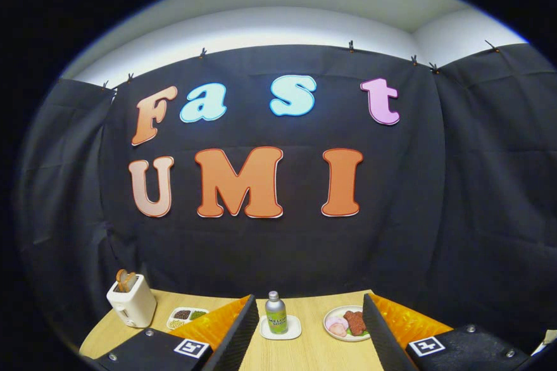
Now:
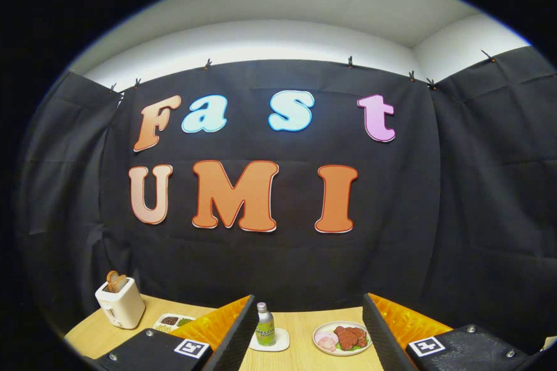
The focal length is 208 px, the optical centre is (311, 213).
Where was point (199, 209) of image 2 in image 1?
[203, 198]
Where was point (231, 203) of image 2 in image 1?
[236, 191]
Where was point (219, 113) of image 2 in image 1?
[218, 101]
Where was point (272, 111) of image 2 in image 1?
[273, 97]
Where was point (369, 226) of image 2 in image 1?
[376, 208]
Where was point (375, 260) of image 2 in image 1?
[382, 244]
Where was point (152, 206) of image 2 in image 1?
[155, 199]
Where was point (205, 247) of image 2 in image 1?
[212, 237]
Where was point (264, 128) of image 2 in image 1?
[266, 114]
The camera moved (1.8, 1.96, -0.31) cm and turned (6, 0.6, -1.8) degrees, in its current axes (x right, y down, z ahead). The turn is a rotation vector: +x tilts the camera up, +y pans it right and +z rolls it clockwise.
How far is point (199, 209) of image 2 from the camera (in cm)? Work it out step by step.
In image 1: (203, 198)
Lens distortion: too large to triangulate
Depth ~ 77.2 cm
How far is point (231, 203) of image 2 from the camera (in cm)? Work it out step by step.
In image 1: (236, 191)
Lens distortion: small
Without the rotation = (236, 191) rotated by (-6, -0.6, 1.8) degrees = (234, 210)
Disparity in y = 210 - 203 = 7 px, too small to triangulate
Depth ~ 78.4 cm
